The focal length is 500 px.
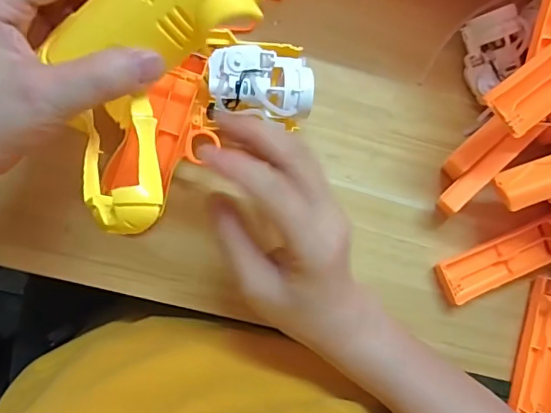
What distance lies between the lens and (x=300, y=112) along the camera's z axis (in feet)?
1.08

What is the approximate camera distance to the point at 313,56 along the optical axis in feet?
1.22

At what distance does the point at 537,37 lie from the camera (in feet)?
1.00

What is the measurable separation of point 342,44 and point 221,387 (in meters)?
0.26

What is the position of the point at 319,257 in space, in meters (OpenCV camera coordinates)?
(0.023, 0.026, 0.258)

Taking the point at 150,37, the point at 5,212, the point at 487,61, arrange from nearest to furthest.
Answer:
the point at 150,37
the point at 5,212
the point at 487,61

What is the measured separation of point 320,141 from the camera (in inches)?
14.43

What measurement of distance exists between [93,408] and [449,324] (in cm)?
26.3

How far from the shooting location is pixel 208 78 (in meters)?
0.32

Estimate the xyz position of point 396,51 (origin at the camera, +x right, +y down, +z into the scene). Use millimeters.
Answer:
(94, -120, 383)

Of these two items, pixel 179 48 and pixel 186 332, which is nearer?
pixel 179 48

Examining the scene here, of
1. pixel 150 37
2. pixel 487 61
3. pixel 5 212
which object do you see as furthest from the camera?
pixel 487 61

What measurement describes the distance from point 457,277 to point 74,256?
279 millimetres

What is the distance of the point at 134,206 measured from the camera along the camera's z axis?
228 millimetres

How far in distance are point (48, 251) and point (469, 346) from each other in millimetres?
321

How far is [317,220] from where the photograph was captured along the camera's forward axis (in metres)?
0.26

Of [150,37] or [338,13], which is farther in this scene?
[338,13]

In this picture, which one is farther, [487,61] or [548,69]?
[487,61]

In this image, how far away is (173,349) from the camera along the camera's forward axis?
0.32 m

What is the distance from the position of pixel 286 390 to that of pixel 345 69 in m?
0.23

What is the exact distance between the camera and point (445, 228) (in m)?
0.39

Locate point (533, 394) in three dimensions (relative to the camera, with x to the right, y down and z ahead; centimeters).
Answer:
(20.2, 14.7, 39.4)

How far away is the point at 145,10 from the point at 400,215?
24.1cm
